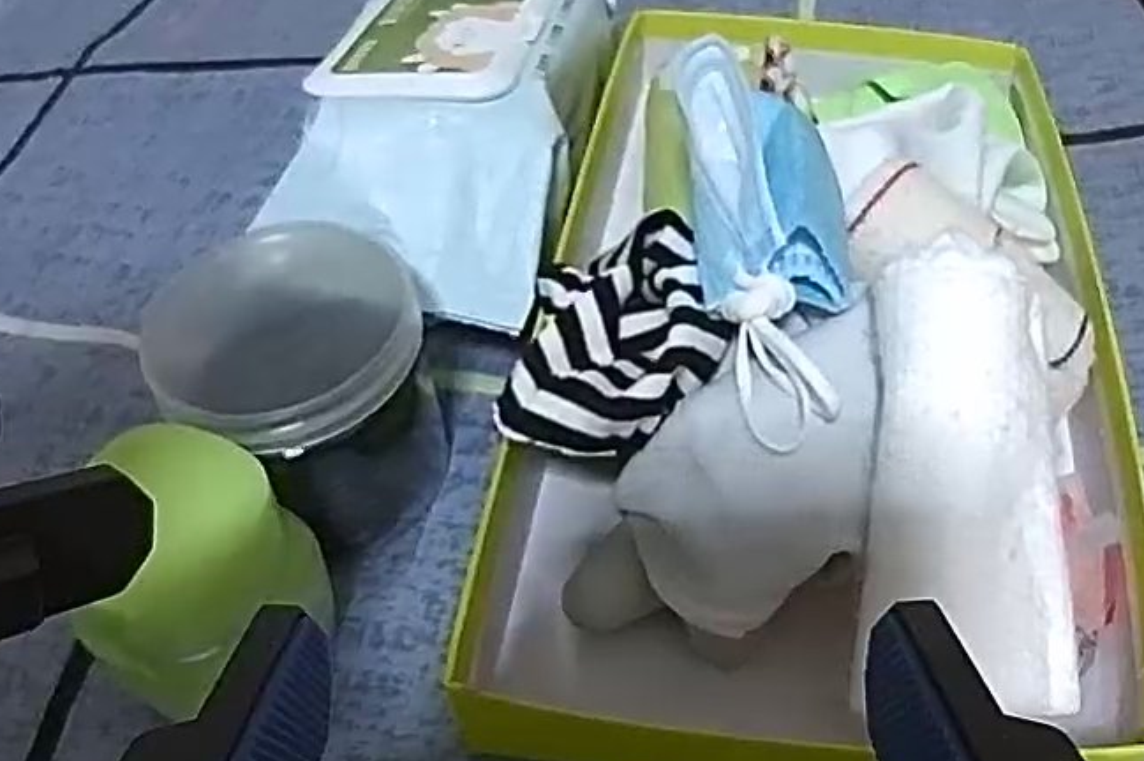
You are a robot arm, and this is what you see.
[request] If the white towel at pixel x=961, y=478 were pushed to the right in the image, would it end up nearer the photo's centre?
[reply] No
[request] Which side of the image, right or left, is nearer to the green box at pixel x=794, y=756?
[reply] Right
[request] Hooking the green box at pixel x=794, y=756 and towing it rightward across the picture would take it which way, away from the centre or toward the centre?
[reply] Away from the centre
